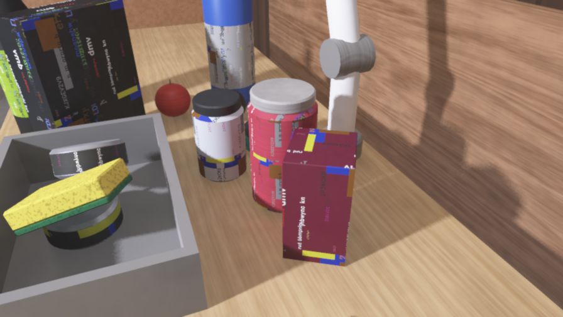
> What's the depth of the box near (318, 194) in this frame, in cm? Just the number.
38.7
> Tell me which of the jar near (275, 131) and the sponge near (69, 197) is more distant from the lens.
jar
> distance camera the spot at pixel (107, 173)
[cm] Just the number.
39.8
> What's the as-the-crow-flies distance from the jar near (275, 131) to the spot at pixel (9, 122), in cm? Just the number.
56.7
> How much farther away does the spot at pixel (80, 169) sit than the spot at pixel (31, 202), in cm? Just the number.
7.2
> Distance of the can near (86, 156) from the lens, in cm? Just the number.
45.7
> If I'm looking through this camera, how far away is the spot at pixel (9, 122), in cm? Just the number.
72.7
